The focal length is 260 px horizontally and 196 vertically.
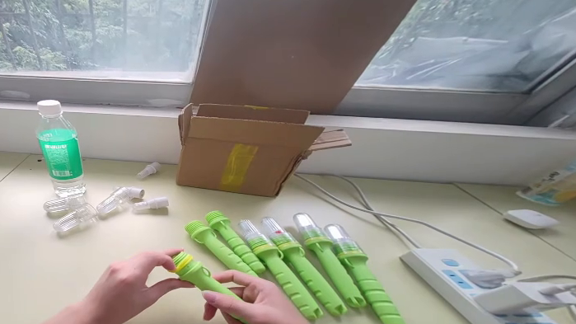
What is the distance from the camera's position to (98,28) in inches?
144.24

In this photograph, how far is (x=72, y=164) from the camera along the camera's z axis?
0.336 m

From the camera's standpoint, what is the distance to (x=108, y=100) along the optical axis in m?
0.515

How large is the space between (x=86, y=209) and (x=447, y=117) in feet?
2.782

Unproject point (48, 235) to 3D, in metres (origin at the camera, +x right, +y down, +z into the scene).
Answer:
(-0.340, 0.144, 0.282)

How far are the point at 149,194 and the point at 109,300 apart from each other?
0.304 m

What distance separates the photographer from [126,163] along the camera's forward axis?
1.899ft

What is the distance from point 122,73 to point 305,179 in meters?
0.503

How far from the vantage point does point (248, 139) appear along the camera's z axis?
49.7 cm

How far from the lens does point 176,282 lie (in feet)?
0.821

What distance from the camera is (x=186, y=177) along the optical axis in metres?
0.503

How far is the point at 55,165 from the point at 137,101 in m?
0.302

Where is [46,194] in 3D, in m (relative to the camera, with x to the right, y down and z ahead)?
(-0.419, 0.066, 0.355)

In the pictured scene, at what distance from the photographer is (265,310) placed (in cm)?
25.7

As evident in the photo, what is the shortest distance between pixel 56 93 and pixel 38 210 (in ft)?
1.184

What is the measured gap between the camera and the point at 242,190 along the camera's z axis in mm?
550

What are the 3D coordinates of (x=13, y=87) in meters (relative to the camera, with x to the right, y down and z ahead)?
(-0.545, -0.247, 0.407)
